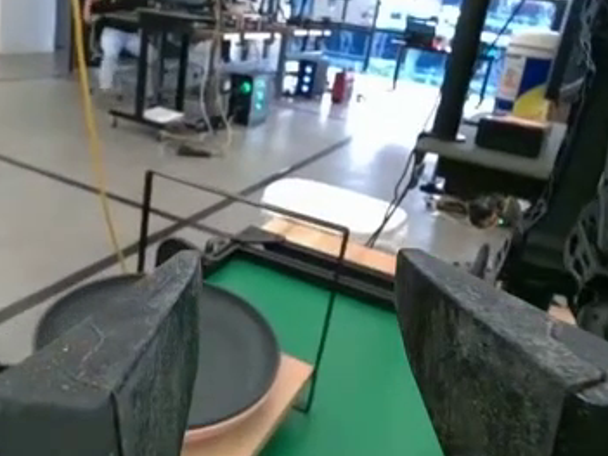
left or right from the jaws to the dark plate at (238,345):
Left.
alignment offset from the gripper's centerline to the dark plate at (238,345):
2.0 centimetres left / 22.4 centimetres down.
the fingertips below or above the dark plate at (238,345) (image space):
Above.
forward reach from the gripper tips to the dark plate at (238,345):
28.8 centimetres.
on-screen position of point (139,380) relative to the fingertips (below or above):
Below.
